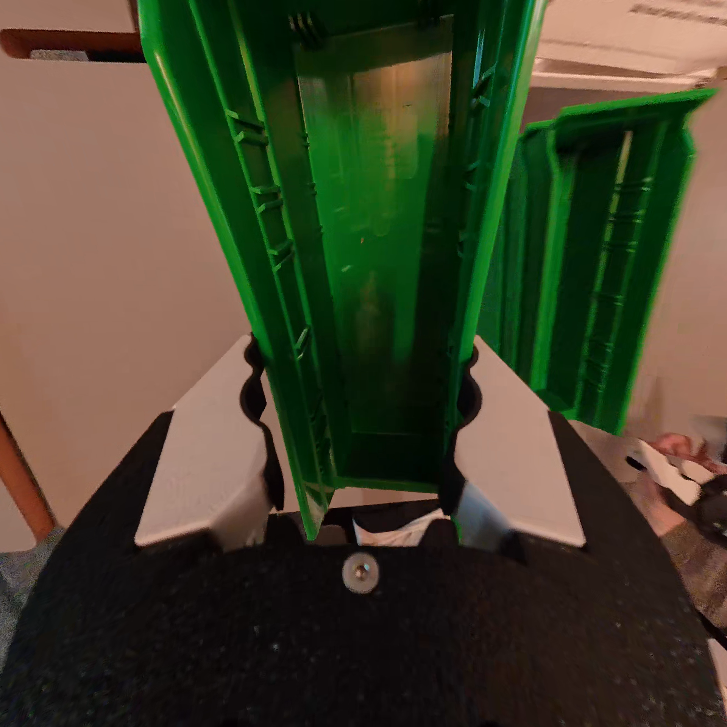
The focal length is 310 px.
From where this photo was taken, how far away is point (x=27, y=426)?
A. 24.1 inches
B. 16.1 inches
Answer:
B
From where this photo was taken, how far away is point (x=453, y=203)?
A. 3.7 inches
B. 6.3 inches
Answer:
B
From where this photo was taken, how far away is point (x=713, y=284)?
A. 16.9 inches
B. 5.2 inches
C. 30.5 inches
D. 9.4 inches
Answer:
A
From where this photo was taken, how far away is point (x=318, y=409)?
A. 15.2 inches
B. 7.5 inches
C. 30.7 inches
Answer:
B
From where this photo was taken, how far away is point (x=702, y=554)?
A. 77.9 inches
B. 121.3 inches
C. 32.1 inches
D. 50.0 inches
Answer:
A
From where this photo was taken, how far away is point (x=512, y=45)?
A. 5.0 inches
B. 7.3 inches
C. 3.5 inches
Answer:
C
